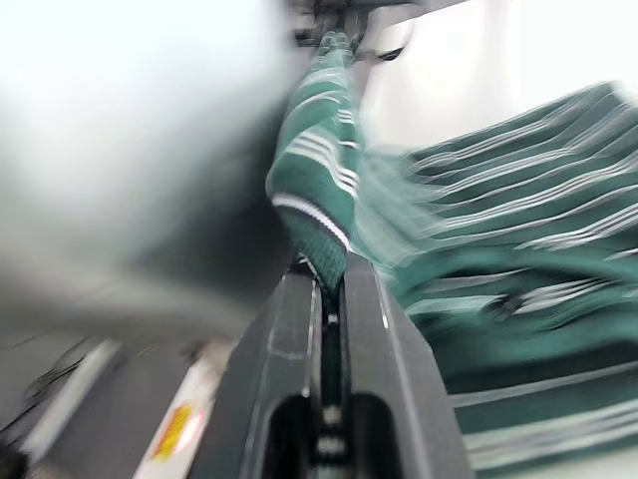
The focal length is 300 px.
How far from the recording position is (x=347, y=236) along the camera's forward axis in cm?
7.5

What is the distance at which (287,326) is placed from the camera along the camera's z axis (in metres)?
0.063

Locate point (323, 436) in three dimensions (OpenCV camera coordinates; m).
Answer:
(0.000, 0.036, 0.059)

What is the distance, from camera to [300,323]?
2.48 inches

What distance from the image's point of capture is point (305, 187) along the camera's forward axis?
74 millimetres

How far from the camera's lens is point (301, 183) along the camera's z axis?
0.074 m

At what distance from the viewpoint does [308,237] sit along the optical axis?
0.073m

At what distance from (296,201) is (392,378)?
44mm

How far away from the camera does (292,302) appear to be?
66 millimetres

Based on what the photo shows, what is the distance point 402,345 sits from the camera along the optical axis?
61mm

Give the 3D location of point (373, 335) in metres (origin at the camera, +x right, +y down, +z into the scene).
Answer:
(0.010, 0.017, 0.061)

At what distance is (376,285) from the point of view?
69 mm

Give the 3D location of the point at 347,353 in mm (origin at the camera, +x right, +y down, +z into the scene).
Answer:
(5, 20, 58)

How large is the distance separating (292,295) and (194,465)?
34 mm
